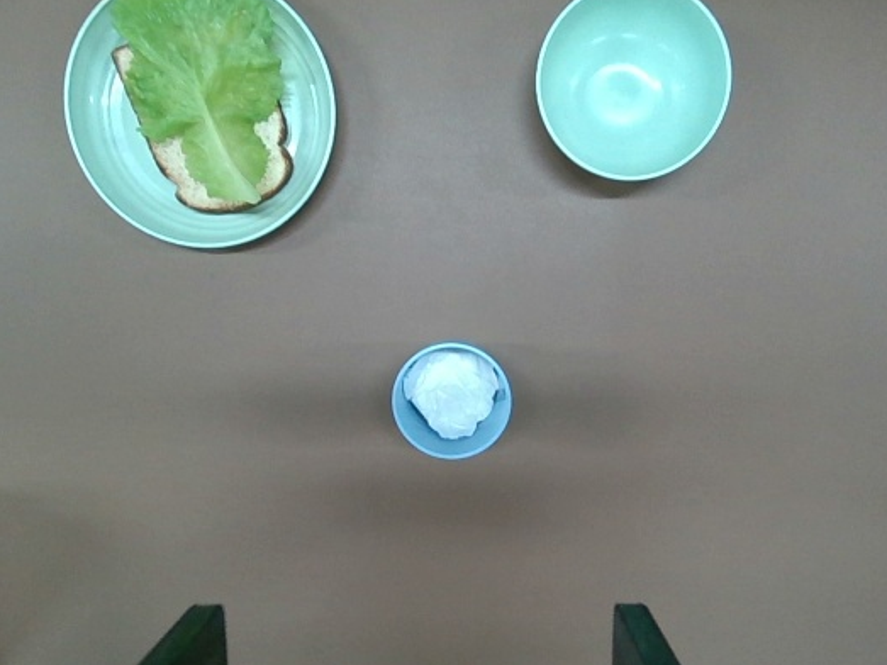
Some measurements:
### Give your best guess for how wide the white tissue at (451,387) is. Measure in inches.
About 2.5 inches

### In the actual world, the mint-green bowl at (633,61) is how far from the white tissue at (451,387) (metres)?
About 0.280 metres

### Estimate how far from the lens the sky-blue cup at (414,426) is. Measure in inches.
About 19.5 inches

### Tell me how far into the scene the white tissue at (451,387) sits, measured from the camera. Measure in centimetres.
About 49.2 centimetres

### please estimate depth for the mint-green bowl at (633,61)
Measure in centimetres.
About 49.0 centimetres

